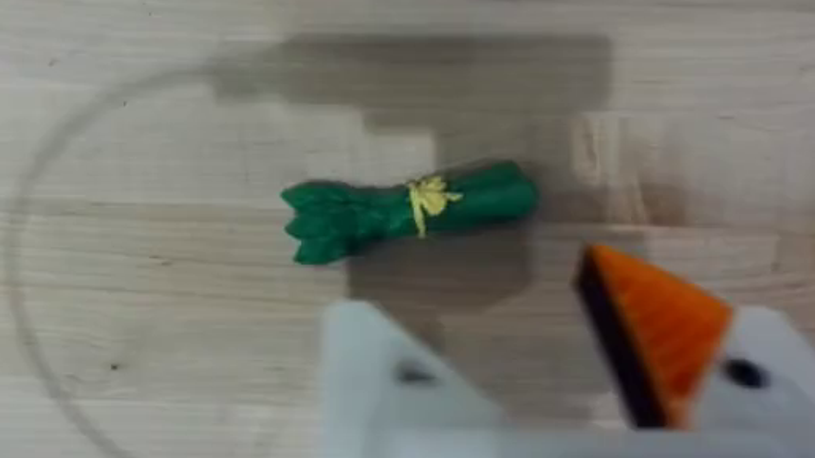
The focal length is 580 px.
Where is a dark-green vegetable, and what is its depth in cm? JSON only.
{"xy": [406, 206], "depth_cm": 23.0}
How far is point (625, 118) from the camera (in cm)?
24.4
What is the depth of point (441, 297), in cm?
25.7
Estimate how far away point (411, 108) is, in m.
0.24
